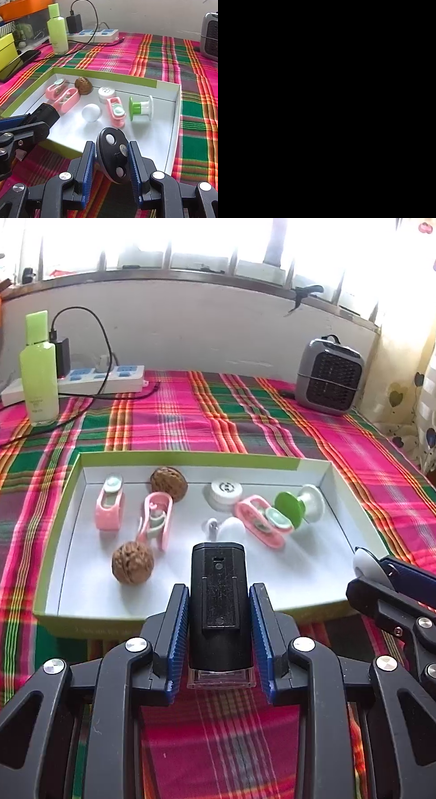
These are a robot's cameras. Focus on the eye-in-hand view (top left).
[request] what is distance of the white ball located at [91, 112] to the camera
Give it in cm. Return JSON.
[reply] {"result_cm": 21.3}
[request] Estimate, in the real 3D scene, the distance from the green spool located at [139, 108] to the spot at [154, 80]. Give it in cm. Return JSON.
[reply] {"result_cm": 5.7}
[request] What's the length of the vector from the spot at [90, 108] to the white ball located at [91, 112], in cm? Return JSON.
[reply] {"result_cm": 0.6}
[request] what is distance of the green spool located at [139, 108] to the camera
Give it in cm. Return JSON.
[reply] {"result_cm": 20.3}
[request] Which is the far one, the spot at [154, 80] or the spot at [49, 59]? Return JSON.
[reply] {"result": "spot at [49, 59]"}
